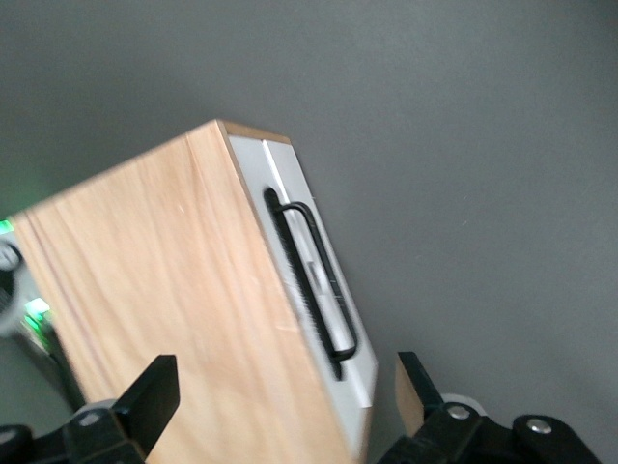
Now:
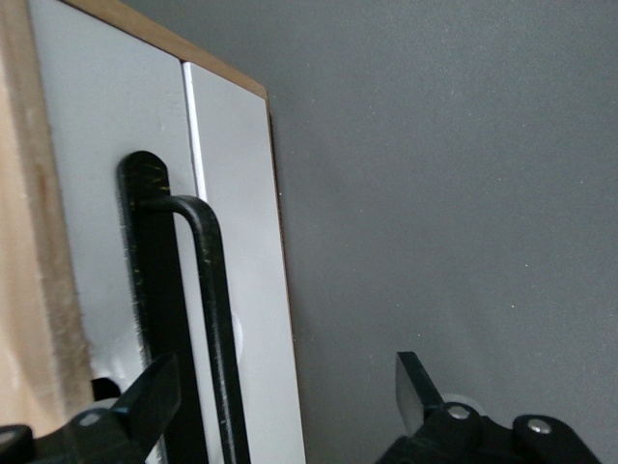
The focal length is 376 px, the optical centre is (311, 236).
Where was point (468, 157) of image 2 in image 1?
[417, 146]
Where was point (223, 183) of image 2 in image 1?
[293, 196]
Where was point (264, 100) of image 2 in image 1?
[291, 145]
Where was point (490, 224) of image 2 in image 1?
[440, 180]
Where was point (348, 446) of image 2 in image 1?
[397, 340]
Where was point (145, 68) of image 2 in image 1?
[255, 150]
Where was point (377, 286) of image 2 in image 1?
[387, 235]
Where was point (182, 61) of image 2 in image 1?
[261, 140]
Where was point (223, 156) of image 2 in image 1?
[288, 182]
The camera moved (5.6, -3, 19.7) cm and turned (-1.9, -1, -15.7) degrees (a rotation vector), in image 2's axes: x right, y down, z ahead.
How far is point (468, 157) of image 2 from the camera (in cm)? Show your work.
Same point in image 1: (417, 146)
Lens distortion: small
Corrected for the turn = (417, 146) rotated by (1.9, 1, 15.7) degrees = (447, 166)
Shift in x = 447 - 468 = -21 px
Pixels from centre = 447 - 311 = 136 px
Depth = (focal length · move right - pixels from centre · move ahead) / shift = (376 · 5.6 - 136 · 19.7) / (-21) = (2105.6 - 2679.2) / (-21) = -573.6 / (-21) = 27.3 cm
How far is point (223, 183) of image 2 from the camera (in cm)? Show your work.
Same point in image 1: (293, 196)
Lens distortion: small
Corrected for the turn = (293, 196) rotated by (1.9, 1, 15.7) degrees = (313, 181)
Shift in x = 313 - 223 = 90 px
Pixels from centre = 313 - 311 = 2 px
Depth = (focal length · move right - pixels from centre · move ahead) / shift = (376 · 5.6 - 2 · 19.7) / 90 = (2105.6 - 39.4) / 90 = 2066.2 / 90 = 23.0 cm
